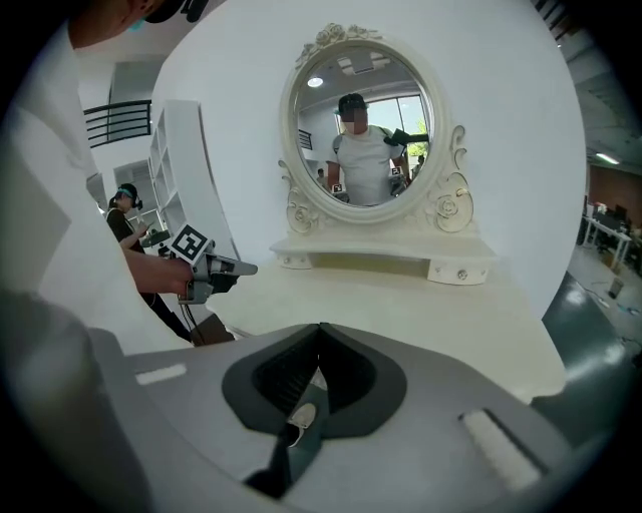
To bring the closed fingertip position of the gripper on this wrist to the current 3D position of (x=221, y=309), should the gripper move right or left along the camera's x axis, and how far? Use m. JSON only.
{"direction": "left", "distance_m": 0.339}

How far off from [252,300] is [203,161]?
110.1 centimetres

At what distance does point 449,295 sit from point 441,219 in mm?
229

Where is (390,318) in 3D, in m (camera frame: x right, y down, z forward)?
(0.161, 0.147, 0.318)

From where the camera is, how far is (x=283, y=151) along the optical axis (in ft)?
1.690

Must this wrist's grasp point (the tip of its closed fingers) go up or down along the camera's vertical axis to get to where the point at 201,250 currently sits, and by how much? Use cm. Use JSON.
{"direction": "up", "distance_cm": 6.0}

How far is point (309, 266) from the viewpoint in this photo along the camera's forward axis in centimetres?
58.3

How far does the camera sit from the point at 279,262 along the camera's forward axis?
0.640 metres

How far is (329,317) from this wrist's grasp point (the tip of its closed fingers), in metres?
0.276

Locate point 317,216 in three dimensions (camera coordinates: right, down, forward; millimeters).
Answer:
(-15, -150, 590)

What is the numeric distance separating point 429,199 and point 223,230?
128.6 centimetres

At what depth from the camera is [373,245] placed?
457 mm

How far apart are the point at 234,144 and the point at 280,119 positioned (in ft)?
1.395

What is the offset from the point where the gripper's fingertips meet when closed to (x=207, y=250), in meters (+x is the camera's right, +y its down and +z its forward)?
(-0.225, -0.061, 0.159)

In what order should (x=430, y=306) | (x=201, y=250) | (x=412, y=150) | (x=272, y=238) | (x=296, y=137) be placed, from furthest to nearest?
(x=272, y=238) > (x=296, y=137) > (x=412, y=150) > (x=430, y=306) > (x=201, y=250)

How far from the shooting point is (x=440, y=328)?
0.255 metres

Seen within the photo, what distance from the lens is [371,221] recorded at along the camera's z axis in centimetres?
49.3

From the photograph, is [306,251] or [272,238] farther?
[272,238]

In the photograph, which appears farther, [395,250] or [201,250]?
[395,250]

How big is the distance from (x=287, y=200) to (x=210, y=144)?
837 millimetres

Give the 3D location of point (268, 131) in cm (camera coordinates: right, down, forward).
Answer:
(-23.5, -54.6, 54.2)

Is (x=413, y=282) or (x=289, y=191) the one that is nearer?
(x=413, y=282)

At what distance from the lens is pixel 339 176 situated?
0.515 meters

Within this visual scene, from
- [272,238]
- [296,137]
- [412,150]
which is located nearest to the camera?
[412,150]

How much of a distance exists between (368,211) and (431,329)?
38.5cm

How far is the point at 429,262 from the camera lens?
372mm

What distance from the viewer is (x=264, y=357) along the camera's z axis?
0.063m
